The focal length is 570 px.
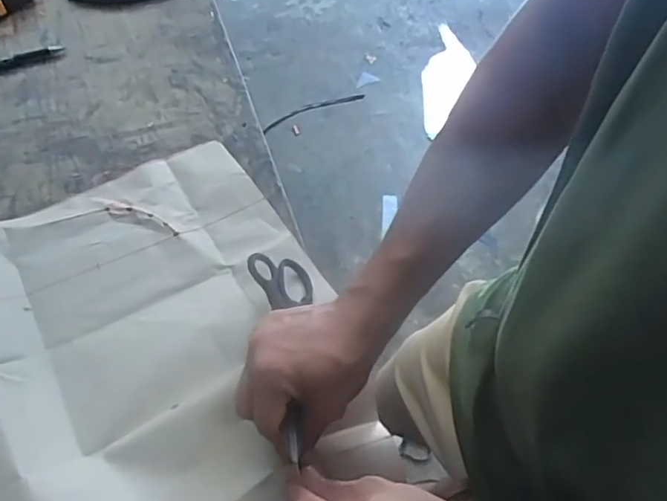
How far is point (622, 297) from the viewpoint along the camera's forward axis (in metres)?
0.26

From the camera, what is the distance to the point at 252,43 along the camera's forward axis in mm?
1963

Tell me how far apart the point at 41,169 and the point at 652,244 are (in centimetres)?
58.2

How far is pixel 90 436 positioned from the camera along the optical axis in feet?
1.51

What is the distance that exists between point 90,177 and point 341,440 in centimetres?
37.8

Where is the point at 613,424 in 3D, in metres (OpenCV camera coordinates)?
(0.137, 0.085, 0.281)

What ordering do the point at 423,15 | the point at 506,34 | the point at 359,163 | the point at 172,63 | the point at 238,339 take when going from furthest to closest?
the point at 423,15, the point at 359,163, the point at 172,63, the point at 238,339, the point at 506,34

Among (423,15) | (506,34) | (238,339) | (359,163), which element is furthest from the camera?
(423,15)

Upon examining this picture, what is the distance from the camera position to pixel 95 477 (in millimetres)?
438

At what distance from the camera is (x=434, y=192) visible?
0.40 metres

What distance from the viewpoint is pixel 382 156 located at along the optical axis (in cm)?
175.7

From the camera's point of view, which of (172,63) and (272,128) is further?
(272,128)

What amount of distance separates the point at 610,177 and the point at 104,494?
0.41 metres

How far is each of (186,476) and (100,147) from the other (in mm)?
370

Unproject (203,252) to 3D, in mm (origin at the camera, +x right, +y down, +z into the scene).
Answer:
(-129, 2, 560)

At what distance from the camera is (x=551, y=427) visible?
0.33m

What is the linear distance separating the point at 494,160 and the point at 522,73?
5.8 centimetres

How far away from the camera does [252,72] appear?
6.236 ft

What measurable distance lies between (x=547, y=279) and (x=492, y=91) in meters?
0.13

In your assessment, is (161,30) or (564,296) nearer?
(564,296)

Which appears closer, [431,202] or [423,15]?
[431,202]

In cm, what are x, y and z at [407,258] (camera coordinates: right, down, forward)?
(5.2, 0.5, 40.5)

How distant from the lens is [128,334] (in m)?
0.51
